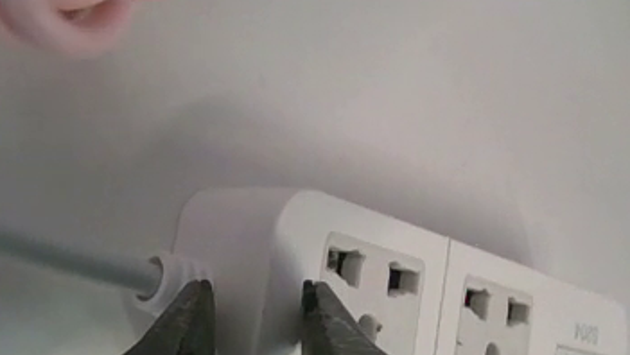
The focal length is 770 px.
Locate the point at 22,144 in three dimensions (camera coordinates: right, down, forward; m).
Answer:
(-0.054, -0.006, 0.140)

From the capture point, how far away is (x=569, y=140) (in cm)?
29.0

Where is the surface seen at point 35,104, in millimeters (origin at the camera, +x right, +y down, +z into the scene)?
(-53, -14, 142)

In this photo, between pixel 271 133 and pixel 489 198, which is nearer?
pixel 271 133

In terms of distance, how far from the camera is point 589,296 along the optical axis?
0.227 m

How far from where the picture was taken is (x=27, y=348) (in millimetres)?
138

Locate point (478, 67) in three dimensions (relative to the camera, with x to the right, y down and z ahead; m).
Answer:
(0.051, -0.035, 0.248)

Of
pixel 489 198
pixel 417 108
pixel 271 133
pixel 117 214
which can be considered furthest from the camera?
pixel 489 198

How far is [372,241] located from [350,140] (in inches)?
1.96

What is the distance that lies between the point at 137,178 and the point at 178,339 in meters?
0.057

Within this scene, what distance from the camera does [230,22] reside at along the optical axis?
0.177 metres

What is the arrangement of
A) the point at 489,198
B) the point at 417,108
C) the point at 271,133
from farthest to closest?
the point at 489,198
the point at 417,108
the point at 271,133

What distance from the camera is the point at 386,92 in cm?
21.6

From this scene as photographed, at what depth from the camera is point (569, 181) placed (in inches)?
11.41

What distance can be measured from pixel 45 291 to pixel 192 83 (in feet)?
0.182

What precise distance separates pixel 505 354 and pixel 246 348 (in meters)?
0.083

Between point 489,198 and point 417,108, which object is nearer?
point 417,108

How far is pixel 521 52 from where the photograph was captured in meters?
0.267

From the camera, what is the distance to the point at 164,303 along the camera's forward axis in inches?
5.89

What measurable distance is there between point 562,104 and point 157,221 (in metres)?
0.180

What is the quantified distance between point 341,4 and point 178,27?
0.054 metres

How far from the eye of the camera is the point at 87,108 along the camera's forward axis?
15.0cm
